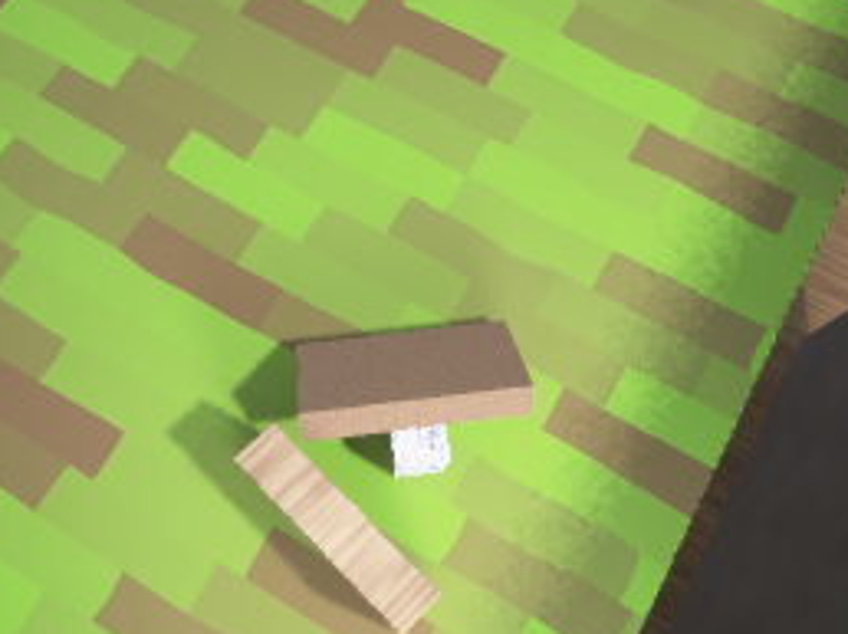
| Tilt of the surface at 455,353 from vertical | 49 deg |
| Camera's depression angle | 71 deg |
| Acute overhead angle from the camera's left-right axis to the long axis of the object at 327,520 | 44 deg |
